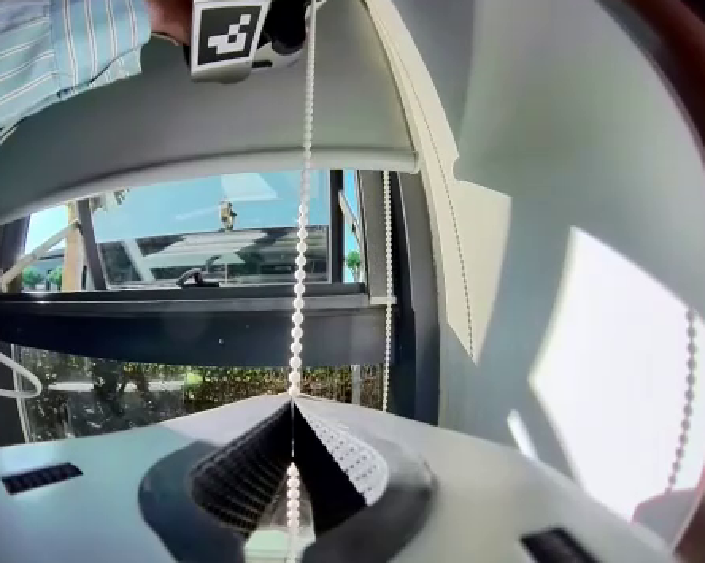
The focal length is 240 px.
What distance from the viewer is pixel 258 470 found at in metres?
0.07

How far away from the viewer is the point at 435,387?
264 mm

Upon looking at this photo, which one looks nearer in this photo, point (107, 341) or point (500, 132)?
point (500, 132)

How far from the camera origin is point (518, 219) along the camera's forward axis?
16.2 centimetres

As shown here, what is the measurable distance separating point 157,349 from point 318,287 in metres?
0.23

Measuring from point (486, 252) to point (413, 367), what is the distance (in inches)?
5.69

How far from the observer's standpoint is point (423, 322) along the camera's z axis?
0.882 ft

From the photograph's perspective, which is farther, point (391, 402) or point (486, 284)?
point (391, 402)

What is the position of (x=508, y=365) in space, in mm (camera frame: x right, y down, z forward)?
(122, 64, 173)

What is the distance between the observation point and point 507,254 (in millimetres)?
176

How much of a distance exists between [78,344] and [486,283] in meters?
0.54

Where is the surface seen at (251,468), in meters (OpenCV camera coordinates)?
(-0.034, 0.070, 0.070)

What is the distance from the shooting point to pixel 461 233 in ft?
0.76

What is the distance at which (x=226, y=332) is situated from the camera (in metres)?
0.26

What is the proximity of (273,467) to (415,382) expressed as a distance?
0.21 m

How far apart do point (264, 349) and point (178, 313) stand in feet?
0.40

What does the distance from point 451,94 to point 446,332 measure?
245 mm

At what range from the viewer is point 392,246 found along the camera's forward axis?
304mm

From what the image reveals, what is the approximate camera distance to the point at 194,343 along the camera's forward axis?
10.07 inches

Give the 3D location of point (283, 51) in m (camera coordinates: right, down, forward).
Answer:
(-0.049, -0.201, 0.153)
